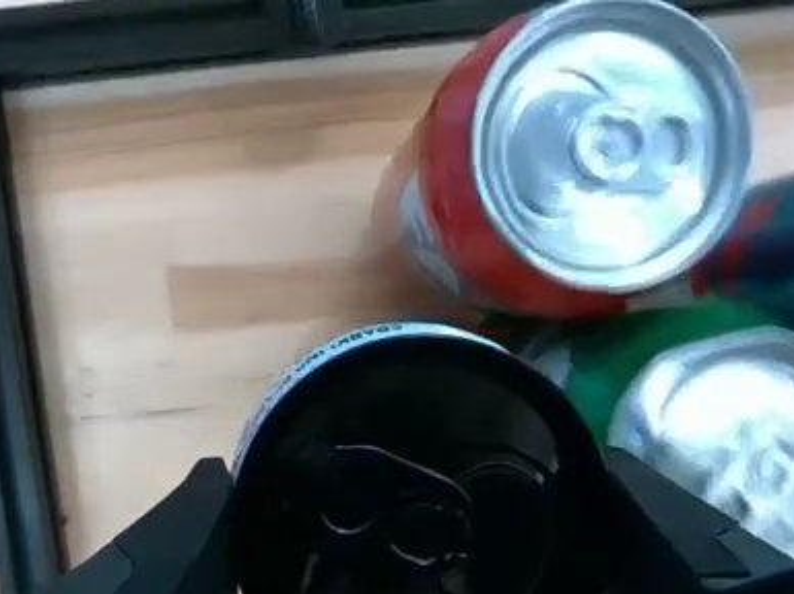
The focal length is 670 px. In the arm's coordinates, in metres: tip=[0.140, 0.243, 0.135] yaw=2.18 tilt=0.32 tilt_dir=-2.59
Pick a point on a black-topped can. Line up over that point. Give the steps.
Black-topped can: pixel (419, 531)
Going straight down, the gripper lands at: (377, 493)
Error right in the picture: about 0.005 m
Error up in the picture: about -0.002 m
Picture right, in the arm's axes = (cos(yaw), sin(yaw)) = (cos(2.18), sin(2.18)) = (-0.572, 0.820)
Picture up, in the arm's axes = (-sin(yaw), cos(yaw)) = (-0.820, -0.572)
Move = error right * picture right + error up * picture up = 0.005 * (-0.572, 0.820) + (-0.002) * (-0.820, -0.572) = (-0.001, 0.005) m
New position = tip + move = (0.140, 0.243) + (-0.001, 0.005) = (0.139, 0.248) m
Distance to move = sqrt((-0.001)^2 + 0.005^2) = 0.005 m
Lined up already (within 0.02 m)? 0.005 < 0.02, so yes
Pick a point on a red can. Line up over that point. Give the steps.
Red can: pixel (574, 153)
Going straight down, the gripper lands at: (377, 493)
Error right in the picture: about 0.044 m
Error up in the picture: about 0.065 m
Picture right, in the arm's axes = (cos(yaw), sin(yaw)) = (cos(2.18), sin(2.18)) = (-0.572, 0.820)
Picture up, in the arm's axes = (-sin(yaw), cos(yaw)) = (-0.820, -0.572)
Move = error right * picture right + error up * picture up = 0.044 * (-0.572, 0.820) + 0.065 * (-0.820, -0.572) = (-0.078, -0.001) m
New position = tip + move = (0.140, 0.243) + (-0.078, -0.001) = (0.062, 0.242) m
Distance to move = sqrt((-0.078)^2 + (-0.001)^2) = 0.078 m
Lined up already (within 0.02 m)? 0.078 >= 0.02, so no
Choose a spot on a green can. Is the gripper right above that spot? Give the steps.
Green can: pixel (726, 448)
Going straight down, the gripper lands at: (377, 493)
Error right in the picture: about 0.076 m
Error up in the picture: about 0.003 m
Picture right, in the arm's axes = (cos(yaw), sin(yaw)) = (cos(2.18), sin(2.18)) = (-0.572, 0.820)
Picture up, in the arm's axes = (-sin(yaw), cos(yaw)) = (-0.820, -0.572)
Move = error right * picture right + error up * picture up = 0.076 * (-0.572, 0.820) + 0.003 * (-0.820, -0.572) = (-0.046, 0.061) m
New position = tip + move = (0.140, 0.243) + (-0.046, 0.061) = (0.094, 0.304) m
Distance to move = sqrt((-0.046)^2 + 0.061^2) = 0.076 m
Lined up (within 0.02 m)? 0.076 >= 0.02, so no
